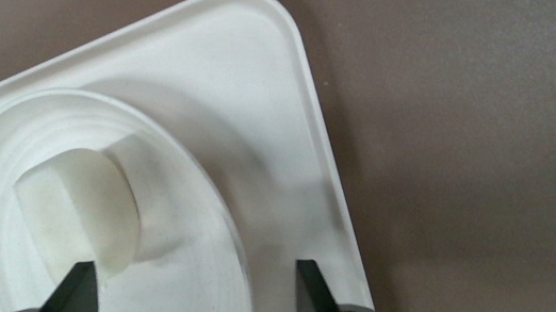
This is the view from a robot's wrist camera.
If the robot shifts sideways to the camera's right, does it go away from or toward the pale bun located at column 82, row 208? Answer: Away from.
To centre the pale bun located at column 82, row 208 in a zoomed-in view, which direction should the image itself be dragged, right or left? Answer: Right.
